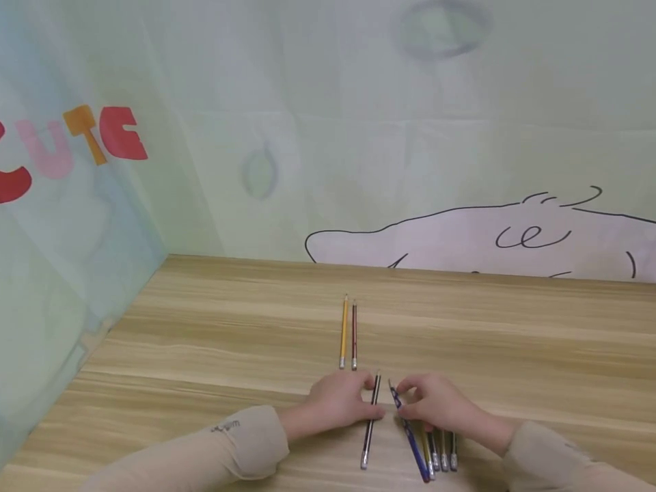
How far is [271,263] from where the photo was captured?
0.709 metres

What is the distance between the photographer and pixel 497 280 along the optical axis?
2.194ft

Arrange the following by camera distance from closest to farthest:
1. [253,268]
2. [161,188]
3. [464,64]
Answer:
[464,64], [161,188], [253,268]

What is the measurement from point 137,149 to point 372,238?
45.3 centimetres

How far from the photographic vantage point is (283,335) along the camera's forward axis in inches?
21.96

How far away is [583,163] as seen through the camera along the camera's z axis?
0.501 metres

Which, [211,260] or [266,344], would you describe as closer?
[266,344]

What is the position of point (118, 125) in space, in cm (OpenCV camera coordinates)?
(-34.1, -21.8, 53.2)

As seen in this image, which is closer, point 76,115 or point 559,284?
point 76,115

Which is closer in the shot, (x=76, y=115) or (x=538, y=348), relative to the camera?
(x=76, y=115)

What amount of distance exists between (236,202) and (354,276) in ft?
0.924

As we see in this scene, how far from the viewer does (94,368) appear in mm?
510

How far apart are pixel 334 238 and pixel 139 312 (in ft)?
1.284

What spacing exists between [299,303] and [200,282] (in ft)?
0.684

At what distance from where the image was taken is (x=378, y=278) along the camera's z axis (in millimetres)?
677

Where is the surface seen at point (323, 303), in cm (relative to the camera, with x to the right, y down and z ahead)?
(-1.0, 11.9, 61.9)

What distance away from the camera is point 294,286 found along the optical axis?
655 millimetres

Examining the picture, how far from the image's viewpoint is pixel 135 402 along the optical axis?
1.516 feet

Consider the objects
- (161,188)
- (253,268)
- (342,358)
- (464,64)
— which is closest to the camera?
(464,64)

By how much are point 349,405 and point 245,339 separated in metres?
0.219

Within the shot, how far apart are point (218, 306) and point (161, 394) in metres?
0.182

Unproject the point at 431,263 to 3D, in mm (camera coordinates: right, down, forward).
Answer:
(209, 39, 686)

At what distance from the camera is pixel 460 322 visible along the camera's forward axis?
1.907 feet
